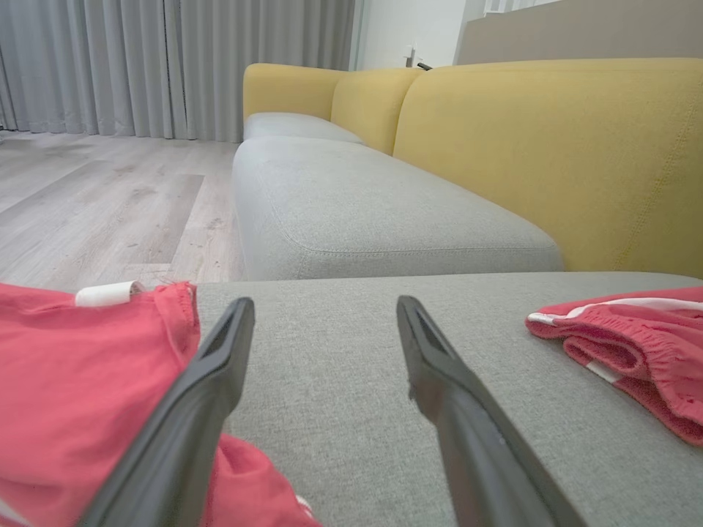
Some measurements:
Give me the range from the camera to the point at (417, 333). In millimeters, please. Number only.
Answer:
88
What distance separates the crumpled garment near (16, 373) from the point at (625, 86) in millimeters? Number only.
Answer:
907
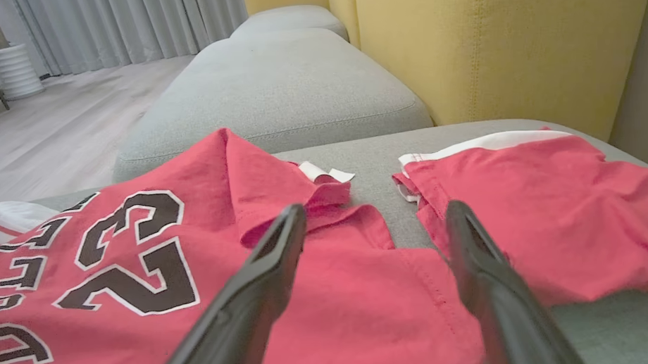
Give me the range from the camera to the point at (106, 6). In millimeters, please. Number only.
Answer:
3228
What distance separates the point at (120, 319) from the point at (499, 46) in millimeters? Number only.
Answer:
540
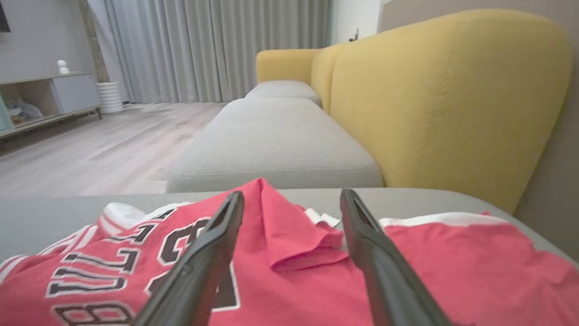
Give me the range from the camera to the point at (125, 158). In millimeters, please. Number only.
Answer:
1564
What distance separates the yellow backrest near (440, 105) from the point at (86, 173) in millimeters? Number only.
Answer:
1708
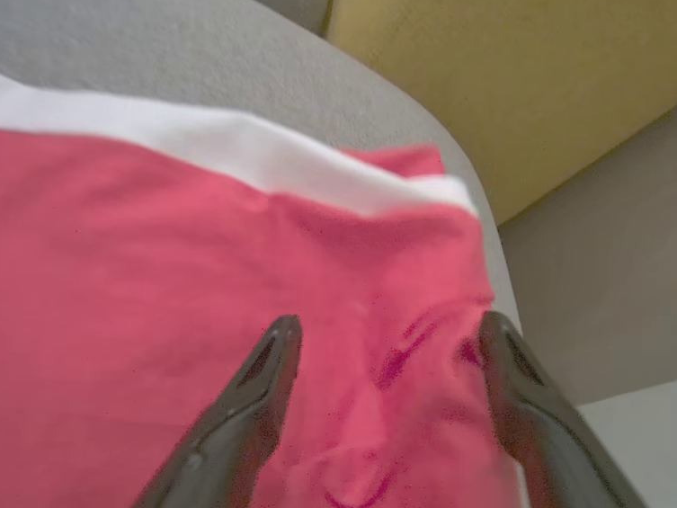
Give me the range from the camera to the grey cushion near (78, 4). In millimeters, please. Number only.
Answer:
210
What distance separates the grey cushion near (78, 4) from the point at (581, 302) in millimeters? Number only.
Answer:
490
